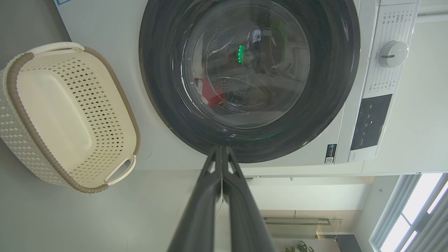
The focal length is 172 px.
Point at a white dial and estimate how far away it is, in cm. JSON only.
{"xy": [394, 54], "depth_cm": 35.2}
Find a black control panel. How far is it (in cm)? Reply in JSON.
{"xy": [371, 121], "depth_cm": 43.6}
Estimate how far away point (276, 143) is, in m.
0.45
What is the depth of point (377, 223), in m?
2.83
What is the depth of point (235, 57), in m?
0.46
